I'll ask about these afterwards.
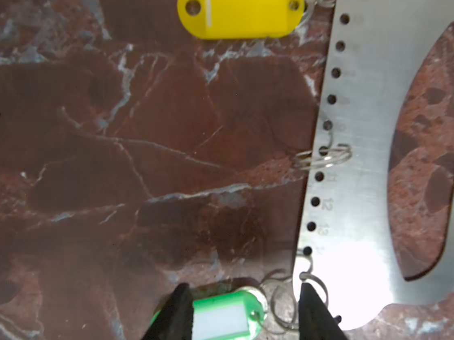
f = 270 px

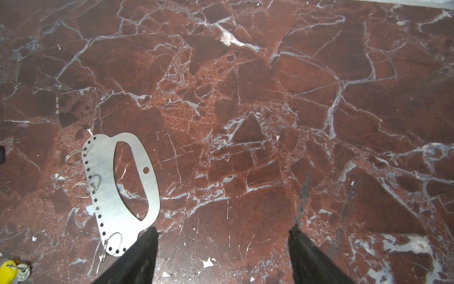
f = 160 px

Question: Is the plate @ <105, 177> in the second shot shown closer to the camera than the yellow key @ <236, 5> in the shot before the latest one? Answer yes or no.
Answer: no

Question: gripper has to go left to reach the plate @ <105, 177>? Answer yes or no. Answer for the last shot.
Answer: yes

